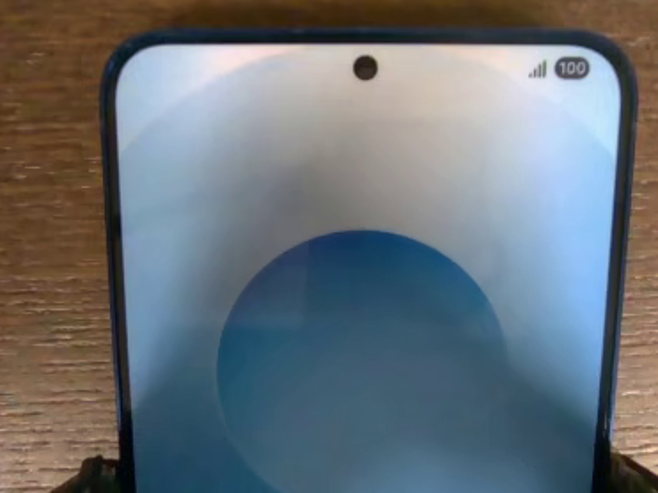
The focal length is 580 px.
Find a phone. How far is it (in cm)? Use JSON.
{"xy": [368, 178], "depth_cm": 7.4}
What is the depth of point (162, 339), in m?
0.08
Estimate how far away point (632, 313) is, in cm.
10.6
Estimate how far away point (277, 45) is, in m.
0.07
